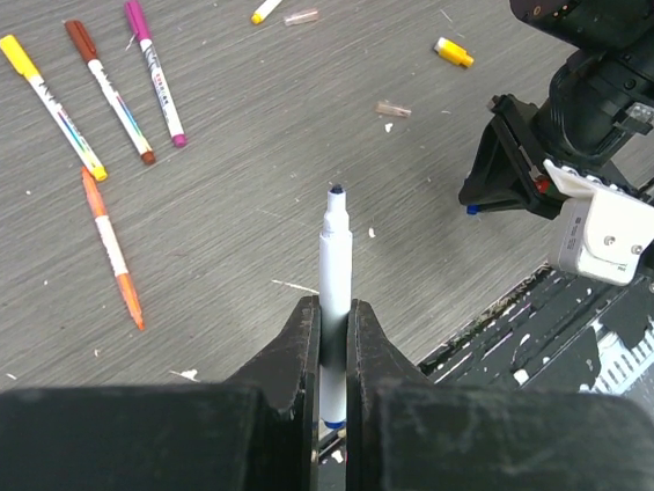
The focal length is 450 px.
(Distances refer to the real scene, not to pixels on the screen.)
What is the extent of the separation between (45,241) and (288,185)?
19.4 cm

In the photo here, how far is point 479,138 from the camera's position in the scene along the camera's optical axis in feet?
1.47

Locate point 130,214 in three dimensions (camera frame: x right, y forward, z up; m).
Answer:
(-0.157, 0.364, 0.024)

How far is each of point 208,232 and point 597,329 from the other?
0.37m

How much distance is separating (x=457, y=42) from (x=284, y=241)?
0.932 ft

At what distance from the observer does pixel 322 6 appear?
44.8cm

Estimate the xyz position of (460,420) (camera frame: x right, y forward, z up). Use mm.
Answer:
(10, 32, -13)

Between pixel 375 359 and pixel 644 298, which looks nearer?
pixel 375 359

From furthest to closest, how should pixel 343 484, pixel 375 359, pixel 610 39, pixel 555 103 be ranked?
pixel 343 484
pixel 555 103
pixel 610 39
pixel 375 359

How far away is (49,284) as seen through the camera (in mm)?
340

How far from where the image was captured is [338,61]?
1.432ft

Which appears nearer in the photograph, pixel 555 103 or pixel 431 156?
pixel 555 103

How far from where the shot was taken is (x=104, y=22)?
40.0cm

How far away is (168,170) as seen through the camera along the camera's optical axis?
14.91 inches

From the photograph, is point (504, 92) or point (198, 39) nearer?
point (198, 39)

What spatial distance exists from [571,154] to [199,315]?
11.28 inches

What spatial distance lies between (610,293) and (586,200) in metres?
0.25

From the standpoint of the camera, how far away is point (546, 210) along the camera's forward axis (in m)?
0.28

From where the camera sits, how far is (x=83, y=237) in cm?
35.3

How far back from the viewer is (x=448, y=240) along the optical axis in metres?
0.41

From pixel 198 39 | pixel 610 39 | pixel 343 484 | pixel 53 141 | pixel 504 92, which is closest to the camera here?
pixel 610 39

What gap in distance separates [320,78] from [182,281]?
22.5cm

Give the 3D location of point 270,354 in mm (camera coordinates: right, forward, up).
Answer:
(-12, 95, -23)
